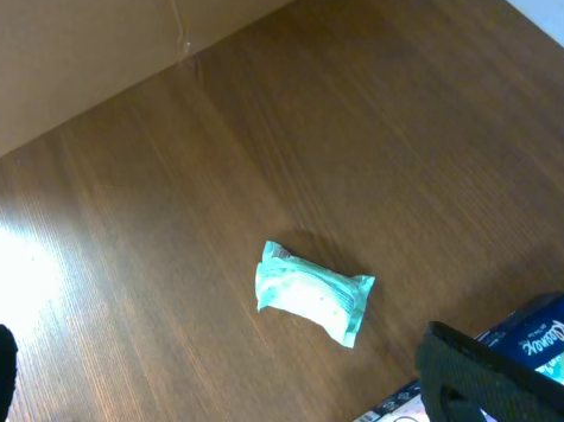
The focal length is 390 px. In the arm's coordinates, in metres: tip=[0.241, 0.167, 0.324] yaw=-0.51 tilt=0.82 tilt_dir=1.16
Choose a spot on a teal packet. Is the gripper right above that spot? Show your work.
Teal packet: pixel (303, 289)
Going straight down, the gripper lands at: (260, 352)
Gap right in the picture ~ 0.046 m
Gap up in the picture ~ 0.060 m
Picture right, in the arm's axes = (cos(yaw), sin(yaw)) = (cos(-0.51), sin(-0.51)) = (0.873, -0.488)
Picture up, in the arm's axes = (-sin(yaw), cos(yaw)) = (0.488, 0.873)
Move = gap right * picture right + gap up * picture up = 0.046 * (0.873, -0.488) + 0.060 * (0.488, 0.873) = (0.069, 0.030) m
Goal = tip + move = (0.241, 0.167) + (0.069, 0.030) = (0.310, 0.197) m
Distance to move = sqrt(0.069**2 + 0.030**2) = 0.075 m
Lined up (within 0.02 m)? 0.075 >= 0.02, so no
